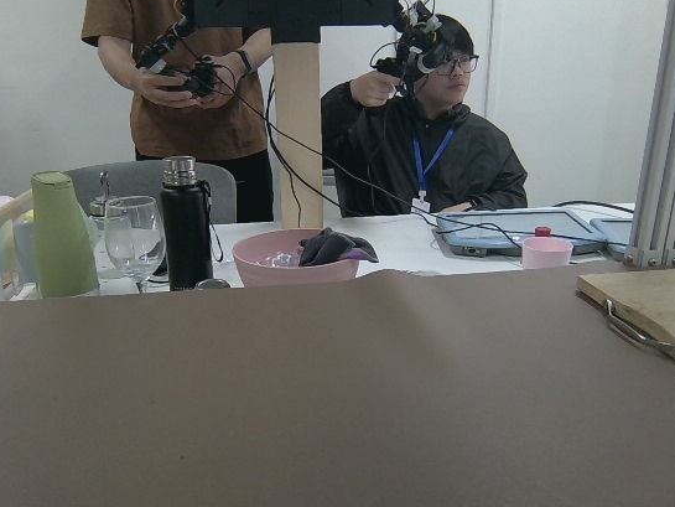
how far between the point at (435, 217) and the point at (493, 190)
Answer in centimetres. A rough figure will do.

Close to 41 centimetres.

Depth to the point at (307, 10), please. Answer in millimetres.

It's roughly 1169 millimetres from the lens.

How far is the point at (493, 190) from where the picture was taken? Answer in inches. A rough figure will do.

It's 67 inches away.

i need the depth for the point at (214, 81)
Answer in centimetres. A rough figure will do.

That's 144 centimetres.

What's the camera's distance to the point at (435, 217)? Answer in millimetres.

I'd estimate 1372 millimetres.

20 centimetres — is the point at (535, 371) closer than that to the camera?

no

